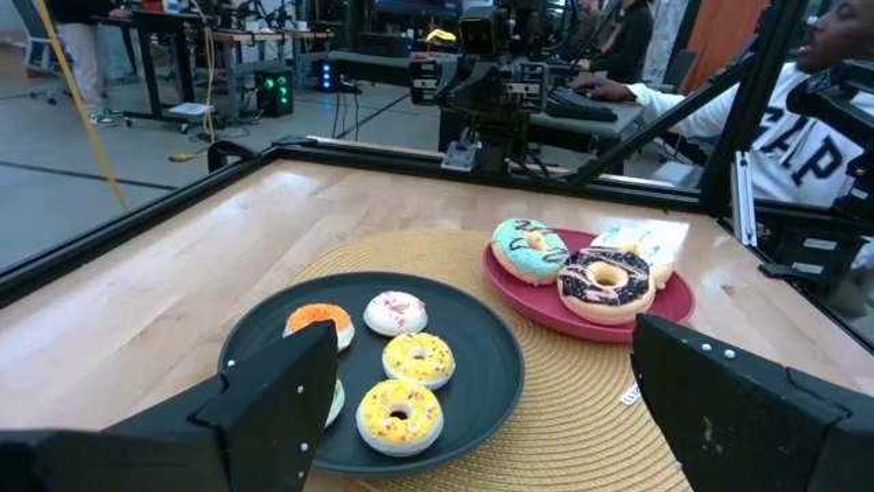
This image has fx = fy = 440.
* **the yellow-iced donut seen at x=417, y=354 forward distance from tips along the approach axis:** 0.162 meters.
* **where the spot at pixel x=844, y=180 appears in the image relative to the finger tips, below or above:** Above.
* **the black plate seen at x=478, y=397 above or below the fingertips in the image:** Below.
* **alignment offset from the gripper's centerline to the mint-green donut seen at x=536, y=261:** 0.080 meters to the right, then 0.099 meters down.
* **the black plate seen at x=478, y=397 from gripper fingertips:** 0.190 meters.
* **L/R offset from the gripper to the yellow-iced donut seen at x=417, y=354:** 0.027 meters to the left.
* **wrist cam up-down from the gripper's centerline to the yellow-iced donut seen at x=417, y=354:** 0.114 meters down.
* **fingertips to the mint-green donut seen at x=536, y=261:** 0.323 meters.
